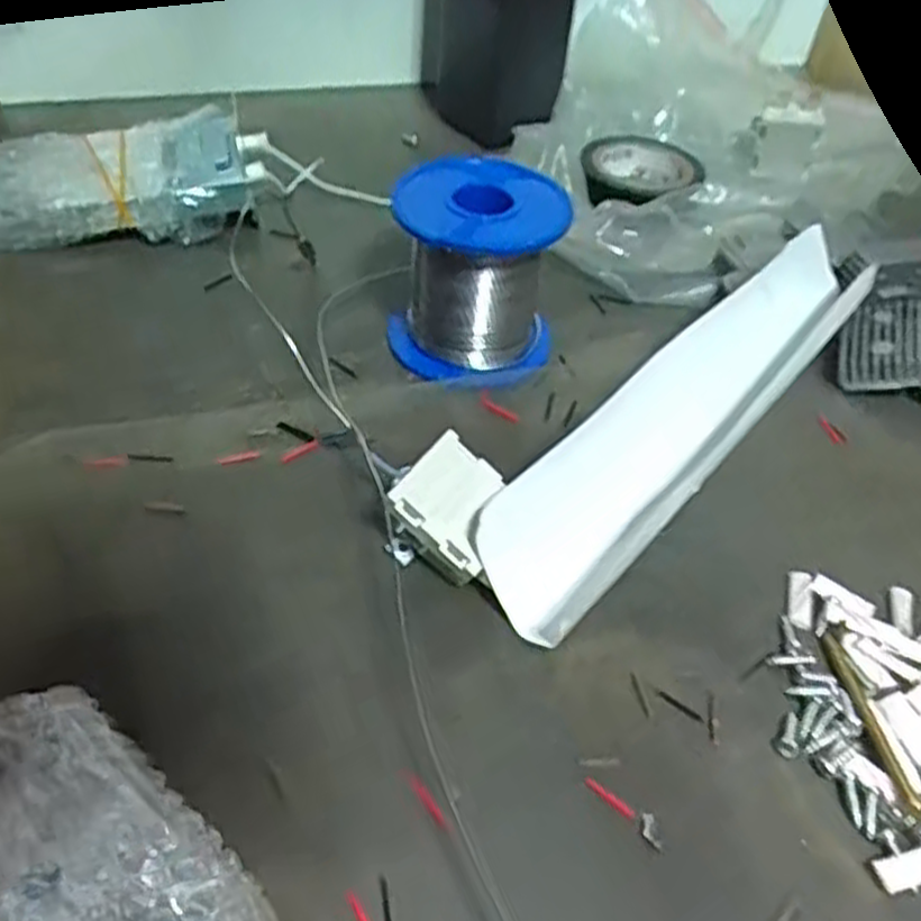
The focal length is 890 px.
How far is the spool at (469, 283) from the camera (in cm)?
34.4
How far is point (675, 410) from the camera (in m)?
0.312
